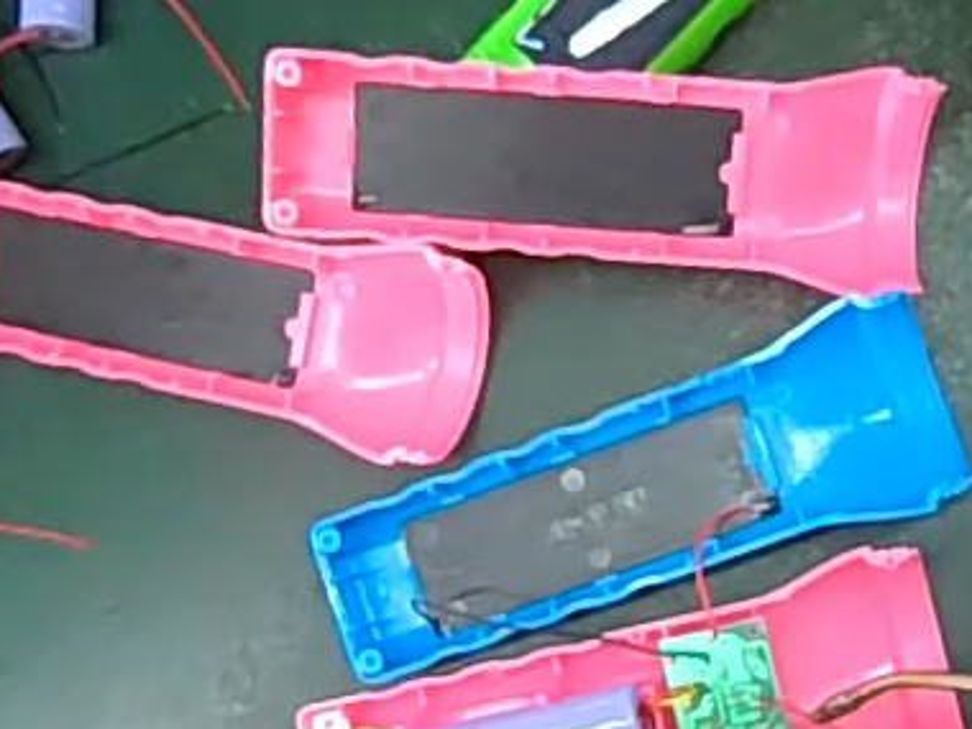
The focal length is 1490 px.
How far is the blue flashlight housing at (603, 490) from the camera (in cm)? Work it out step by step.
Edges: (326, 594), (942, 385)
Physical size ≈ 15.9 cm
Size in the image = √((942 − 326)² + (594 − 385)²) = 650 px
Distance = focal length × physical size / size in the image = 1490 × 15.9 / 650 = 36.4 cm
